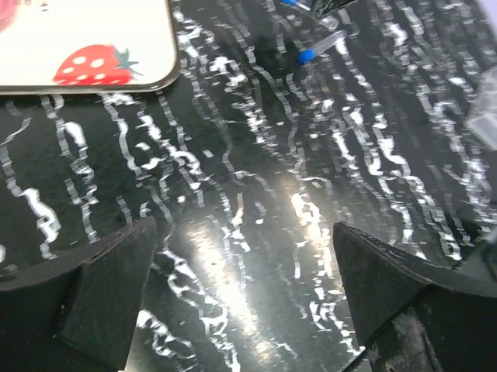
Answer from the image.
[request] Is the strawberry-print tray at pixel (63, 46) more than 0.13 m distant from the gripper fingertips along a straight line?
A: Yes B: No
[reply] A: Yes
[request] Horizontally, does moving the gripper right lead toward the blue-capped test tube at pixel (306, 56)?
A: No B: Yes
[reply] B: Yes
